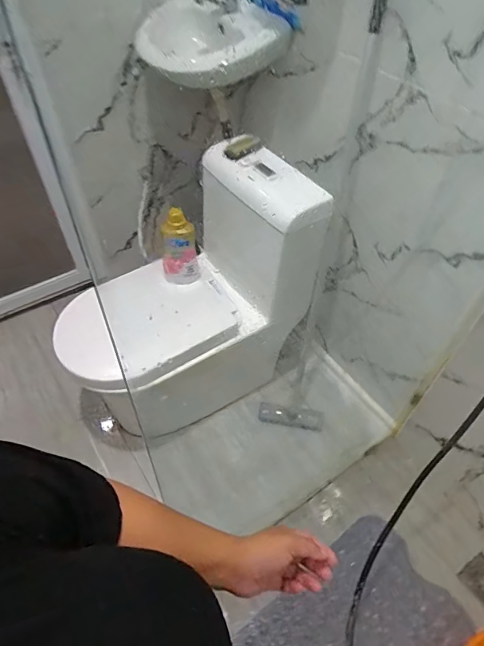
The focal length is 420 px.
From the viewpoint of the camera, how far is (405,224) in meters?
1.071

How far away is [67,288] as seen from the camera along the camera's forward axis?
1.829m

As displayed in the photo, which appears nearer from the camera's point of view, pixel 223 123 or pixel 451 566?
pixel 451 566

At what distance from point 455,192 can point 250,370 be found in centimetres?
85.9

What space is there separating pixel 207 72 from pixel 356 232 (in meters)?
0.612

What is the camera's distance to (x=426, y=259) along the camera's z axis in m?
1.075

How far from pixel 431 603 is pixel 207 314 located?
1012 millimetres

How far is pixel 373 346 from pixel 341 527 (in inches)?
22.84

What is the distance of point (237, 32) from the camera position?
4.062ft

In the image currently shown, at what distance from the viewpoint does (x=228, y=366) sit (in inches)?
58.75

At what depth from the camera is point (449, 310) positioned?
42.74 inches

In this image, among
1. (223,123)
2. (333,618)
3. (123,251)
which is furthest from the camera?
(123,251)

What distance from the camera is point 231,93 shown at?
4.322 ft

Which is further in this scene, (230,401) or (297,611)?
(230,401)

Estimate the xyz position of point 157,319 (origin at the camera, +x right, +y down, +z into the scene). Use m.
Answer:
(-0.254, -0.009, 1.264)

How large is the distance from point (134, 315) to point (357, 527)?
3.029 ft

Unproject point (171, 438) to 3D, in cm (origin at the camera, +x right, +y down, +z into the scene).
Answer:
(-24.0, 39.3, 143.8)

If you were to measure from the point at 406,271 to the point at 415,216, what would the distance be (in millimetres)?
166

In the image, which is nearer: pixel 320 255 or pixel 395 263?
pixel 395 263

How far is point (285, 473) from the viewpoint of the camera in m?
1.388

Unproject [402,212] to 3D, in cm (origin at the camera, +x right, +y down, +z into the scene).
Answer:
(40.1, -27.7, 105.8)

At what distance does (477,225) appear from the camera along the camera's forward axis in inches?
36.22

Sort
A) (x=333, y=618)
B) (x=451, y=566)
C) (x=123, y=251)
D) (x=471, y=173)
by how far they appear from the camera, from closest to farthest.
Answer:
1. (x=471, y=173)
2. (x=333, y=618)
3. (x=451, y=566)
4. (x=123, y=251)
